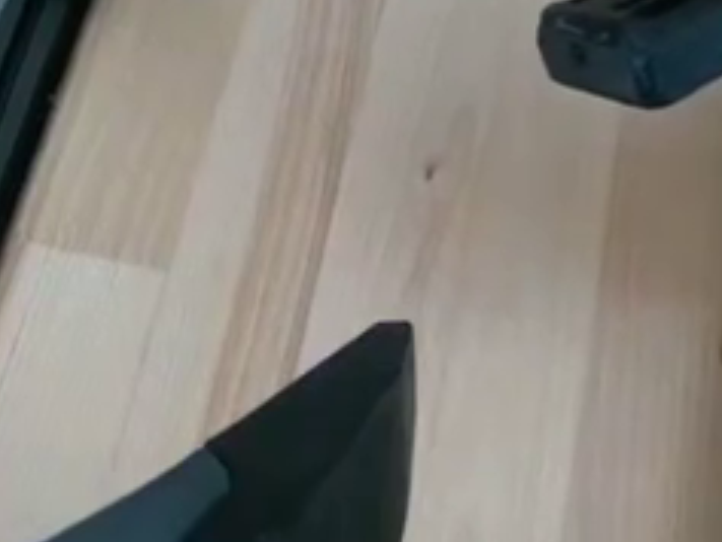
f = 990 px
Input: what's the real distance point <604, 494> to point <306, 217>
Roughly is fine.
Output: approximately 5 inches
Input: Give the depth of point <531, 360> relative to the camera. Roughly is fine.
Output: approximately 13 inches
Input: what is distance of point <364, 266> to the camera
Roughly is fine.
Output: approximately 13 inches
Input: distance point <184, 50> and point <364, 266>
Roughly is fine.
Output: approximately 4 inches
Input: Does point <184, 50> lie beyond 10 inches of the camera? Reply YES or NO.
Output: YES
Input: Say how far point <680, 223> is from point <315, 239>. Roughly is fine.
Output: approximately 5 inches
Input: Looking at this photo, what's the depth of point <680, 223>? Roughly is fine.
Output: approximately 14 inches
